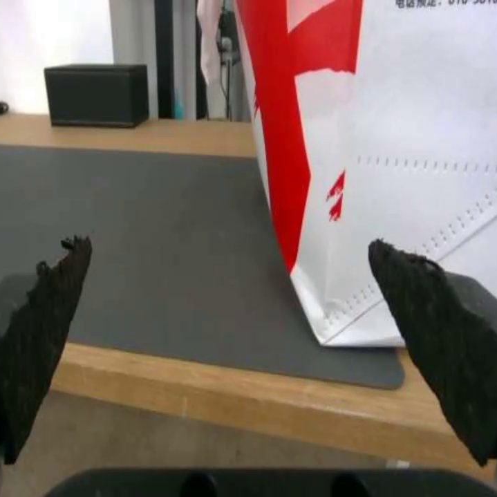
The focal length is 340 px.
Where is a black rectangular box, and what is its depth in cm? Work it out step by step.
Location: (88, 94)
Edge pixels: (48, 95), (147, 95)
Apparent size = 147 - 48 = 99 px
Actual size ≈ 22.2 cm
Distance from the camera = focal length · actual size / apparent size = 340 · 22.2 / 99 = 76.2 cm
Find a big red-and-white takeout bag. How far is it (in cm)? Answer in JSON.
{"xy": [394, 104], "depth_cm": 18.8}
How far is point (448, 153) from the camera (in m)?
0.188
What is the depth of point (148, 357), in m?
0.230
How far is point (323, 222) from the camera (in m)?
0.220
